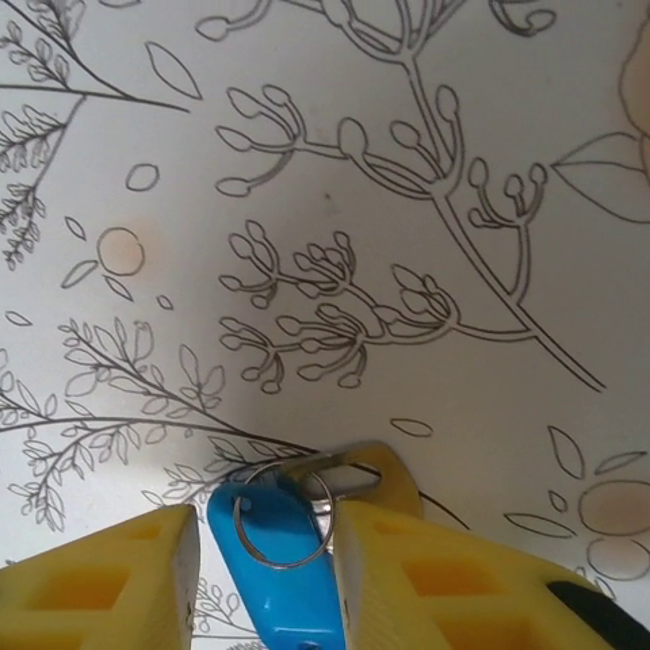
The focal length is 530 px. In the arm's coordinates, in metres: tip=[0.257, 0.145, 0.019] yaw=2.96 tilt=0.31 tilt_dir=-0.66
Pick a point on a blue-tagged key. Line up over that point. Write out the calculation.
Blue-tagged key: at (276, 534)
Where the gripper would land: (271, 513)
Error right in the image ~ 0.001 m
Error up in the image ~ -0.005 m
Image right, in the arm's axes = (cos(yaw), sin(yaw)) = (cos(2.96), sin(2.96)) = (-0.984, 0.181)
Image up, in the arm's axes = (-sin(yaw), cos(yaw)) = (-0.181, -0.984)
Move = error right * image right + error up * image up = 0.001 * (-0.984, 0.181) + (-0.005) * (-0.181, -0.984) = (0.000, 0.005) m
Target = tip + move = (0.257, 0.145) + (0.000, 0.005) = (0.257, 0.150) m
Length of the move = sqrt(0.000**2 + 0.005**2) = 0.005 m
Lined up to begin with (within 0.02 m)? 0.005 < 0.02, so yes
